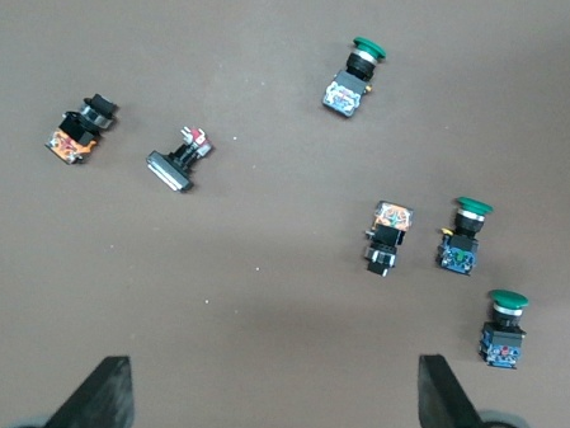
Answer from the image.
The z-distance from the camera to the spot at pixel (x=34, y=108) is 542 mm.
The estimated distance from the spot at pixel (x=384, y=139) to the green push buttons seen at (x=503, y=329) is 241 mm.
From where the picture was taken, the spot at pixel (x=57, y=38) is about 533 mm away.
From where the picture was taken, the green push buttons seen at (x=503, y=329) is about 518 mm away.
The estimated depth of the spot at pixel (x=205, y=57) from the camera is 527 mm.
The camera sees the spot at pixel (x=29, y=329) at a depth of 566 mm.
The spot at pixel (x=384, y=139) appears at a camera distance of 525 mm.
